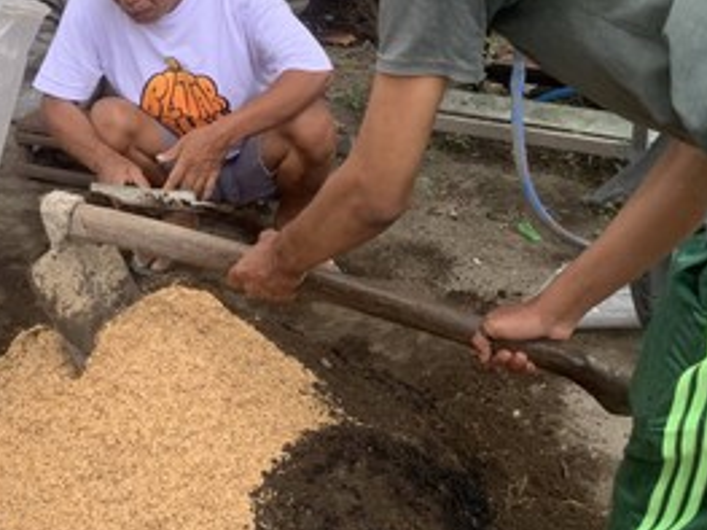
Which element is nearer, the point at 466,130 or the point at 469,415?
the point at 469,415

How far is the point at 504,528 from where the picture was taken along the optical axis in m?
2.42

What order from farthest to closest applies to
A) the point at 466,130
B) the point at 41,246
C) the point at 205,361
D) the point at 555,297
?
the point at 466,130 > the point at 41,246 > the point at 205,361 > the point at 555,297

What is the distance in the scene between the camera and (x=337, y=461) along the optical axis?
7.53 ft

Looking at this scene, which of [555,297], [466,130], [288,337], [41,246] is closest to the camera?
[555,297]

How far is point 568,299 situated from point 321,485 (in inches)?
23.3

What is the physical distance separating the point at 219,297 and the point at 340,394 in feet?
1.36

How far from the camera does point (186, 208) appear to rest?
268cm

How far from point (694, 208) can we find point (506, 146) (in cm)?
245

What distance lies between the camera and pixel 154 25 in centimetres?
301

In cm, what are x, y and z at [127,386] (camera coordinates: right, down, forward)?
(-45, 24, 233)

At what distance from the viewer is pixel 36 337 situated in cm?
264

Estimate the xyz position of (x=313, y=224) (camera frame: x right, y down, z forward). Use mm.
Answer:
(-65, -64, 1861)

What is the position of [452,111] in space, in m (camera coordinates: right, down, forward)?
(0.34, -0.54, 4.13)

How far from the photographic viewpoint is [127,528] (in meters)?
2.10

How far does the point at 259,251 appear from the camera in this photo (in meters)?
2.07

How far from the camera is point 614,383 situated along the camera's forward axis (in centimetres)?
208

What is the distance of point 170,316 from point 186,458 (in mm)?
383

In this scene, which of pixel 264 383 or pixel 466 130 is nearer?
pixel 264 383

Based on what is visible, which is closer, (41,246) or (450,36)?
(450,36)

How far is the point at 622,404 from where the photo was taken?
2109mm

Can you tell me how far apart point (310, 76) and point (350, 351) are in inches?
27.6

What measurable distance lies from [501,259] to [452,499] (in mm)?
1292
